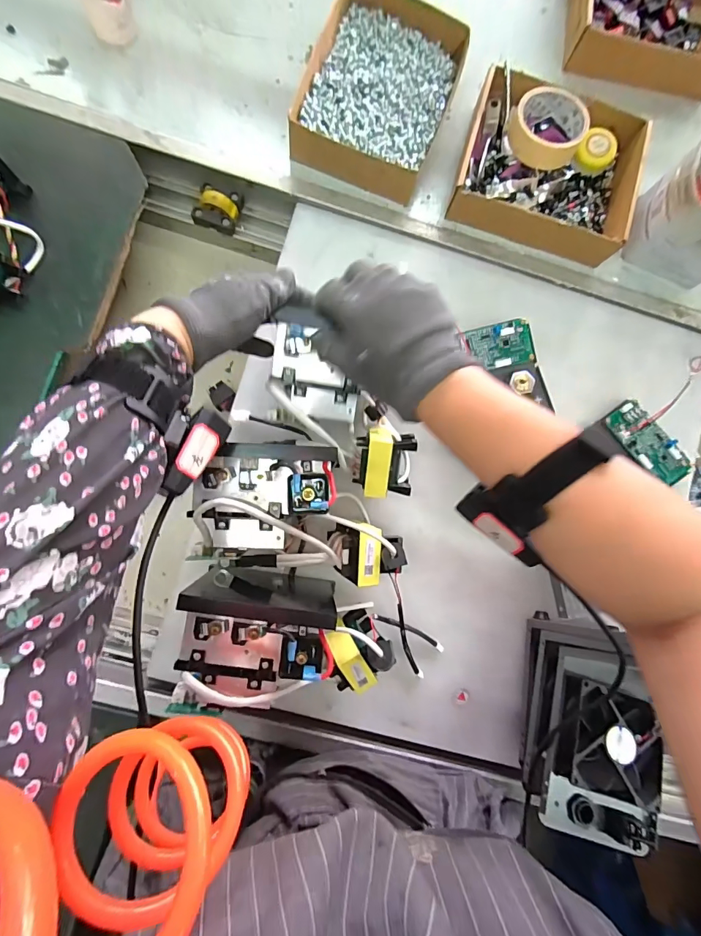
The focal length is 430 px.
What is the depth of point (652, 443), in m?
0.514
